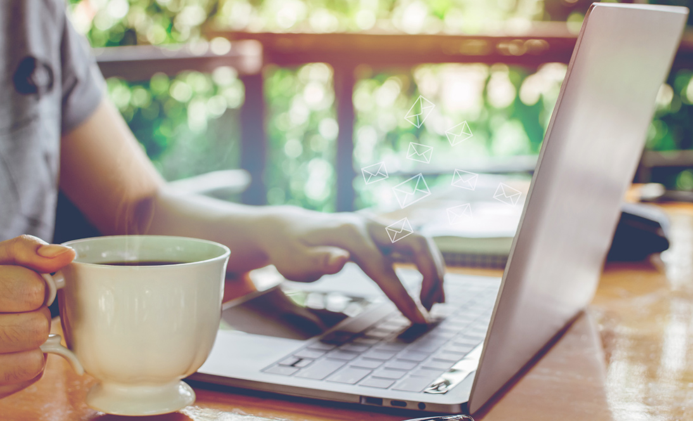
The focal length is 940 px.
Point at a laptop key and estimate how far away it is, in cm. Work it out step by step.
Pixel: (320, 369)
Endpoints: (296, 376), (345, 362)
Apparent size = sqrt((345 - 296)^2 + (376 - 362)^2) = 51 px
Real size: about 3.0 cm
Distance from the camera = focal length * real size / apparent size = 940 * 3.0 / 51 = 55.3 cm
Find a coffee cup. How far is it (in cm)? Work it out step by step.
Pixel: (139, 317)
Endpoints: (109, 413), (164, 236)
Apparent size = sqrt((164 - 109)^2 + (413 - 236)^2) = 185 px
Real size: about 9.6 cm
Distance from the camera = focal length * real size / apparent size = 940 * 9.6 / 185 = 48.8 cm
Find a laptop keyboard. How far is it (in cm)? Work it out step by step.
Pixel: (398, 345)
Endpoints: (265, 371), (489, 316)
Apparent size = sqrt((489 - 265)^2 + (371 - 316)^2) = 231 px
Real size: about 14.3 cm
Distance from the camera = focal length * real size / apparent size = 940 * 14.3 / 231 = 58.2 cm
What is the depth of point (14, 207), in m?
0.741
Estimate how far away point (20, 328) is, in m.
0.492
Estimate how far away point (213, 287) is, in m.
0.505
